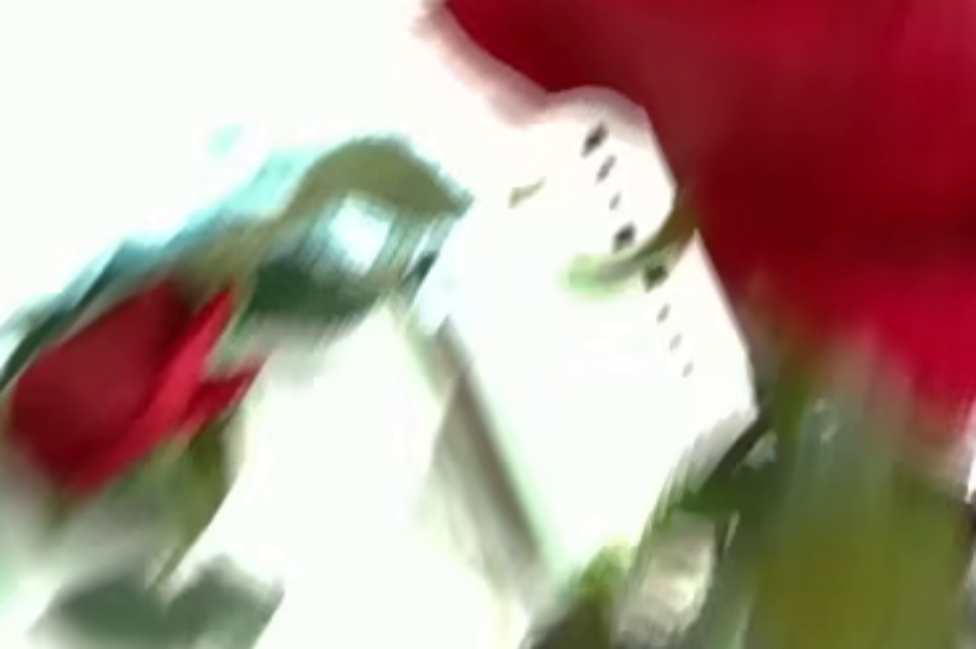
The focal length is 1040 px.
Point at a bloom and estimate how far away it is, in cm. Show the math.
Location: (101, 399)
Edges: (91, 321), (163, 442)
Apparent span = √((163 − 91)² + (442 − 321)²) = 141 px
True span ≈ 4.6 cm
Depth = focal length × true span ÷ apparent span = 1040 × 4.6 ÷ 141 = 33.9 cm
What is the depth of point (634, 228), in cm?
85.1
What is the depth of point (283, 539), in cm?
43.8
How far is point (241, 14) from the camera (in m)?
0.589
